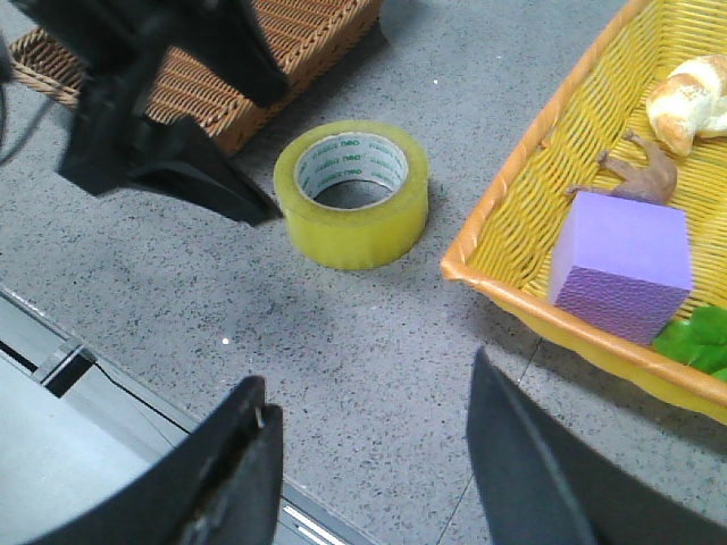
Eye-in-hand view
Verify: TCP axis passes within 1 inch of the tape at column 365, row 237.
nope
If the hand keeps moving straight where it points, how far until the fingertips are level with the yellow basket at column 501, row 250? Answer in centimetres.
Estimated 22.6 centimetres.
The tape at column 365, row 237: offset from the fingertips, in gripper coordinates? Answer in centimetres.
The TCP reaches the tape at column 365, row 237 after a tool-frame translation of 0.2 centimetres to the left, 4.8 centimetres down and 26.0 centimetres forward.
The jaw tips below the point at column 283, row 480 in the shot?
Nope.
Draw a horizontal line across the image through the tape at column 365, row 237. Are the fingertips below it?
Yep.
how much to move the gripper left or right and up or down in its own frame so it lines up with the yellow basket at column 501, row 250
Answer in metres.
Move the gripper 0.082 metres to the right and 0.044 metres down.
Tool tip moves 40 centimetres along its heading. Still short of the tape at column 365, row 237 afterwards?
nope
